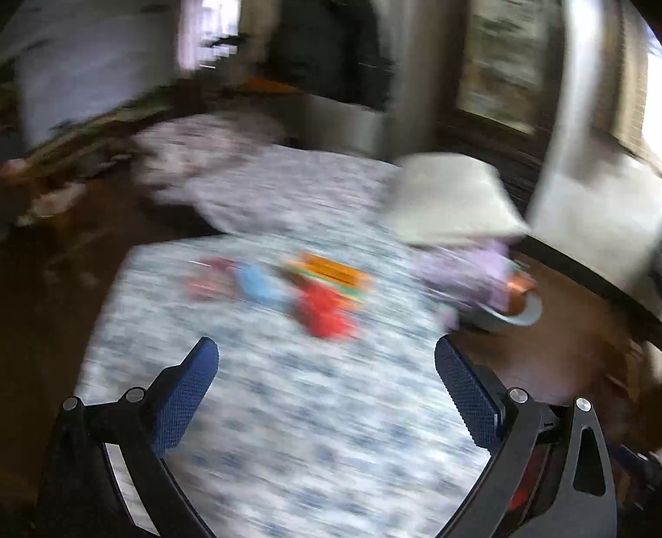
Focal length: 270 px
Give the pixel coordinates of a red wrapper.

[324, 314]

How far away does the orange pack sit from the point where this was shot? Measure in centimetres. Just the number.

35.7

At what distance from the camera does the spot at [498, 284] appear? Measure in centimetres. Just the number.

47.3

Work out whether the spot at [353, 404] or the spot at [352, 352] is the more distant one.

spot at [352, 352]

